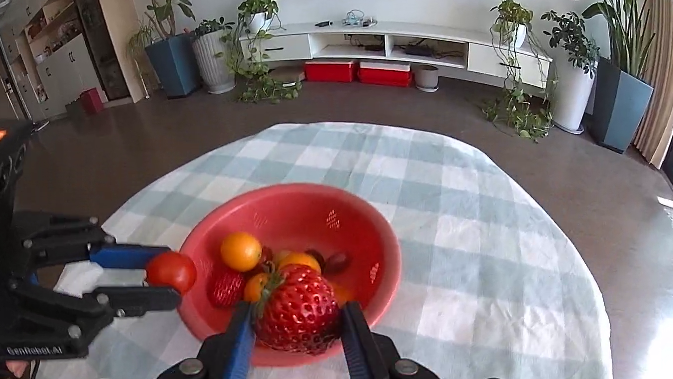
- the strawberry seen at 296,308 width: 3.1cm
- foreground pick, the tomato seen at 169,269 vs the red bowl: the tomato
- lens-to-strawberry seen at 296,308 distance: 10.2cm
